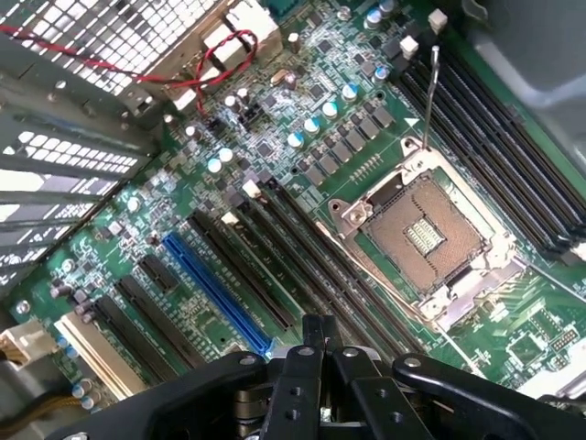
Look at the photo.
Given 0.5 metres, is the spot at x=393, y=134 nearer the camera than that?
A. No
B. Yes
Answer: B
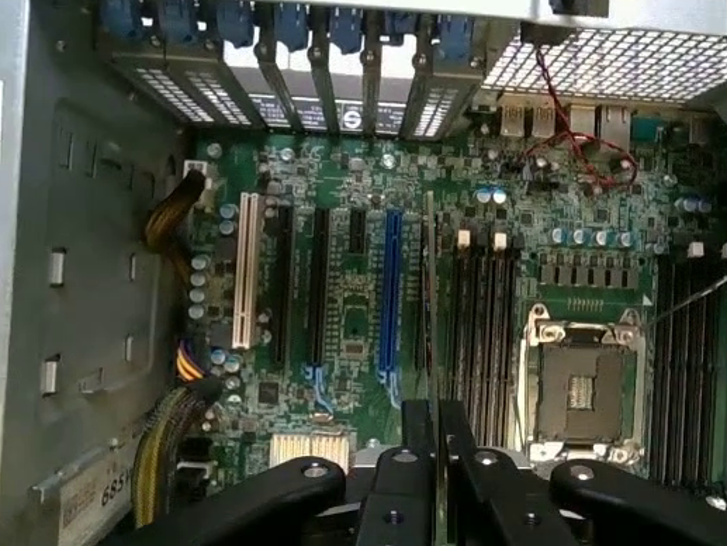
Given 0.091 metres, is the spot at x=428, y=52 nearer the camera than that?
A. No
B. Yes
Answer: A
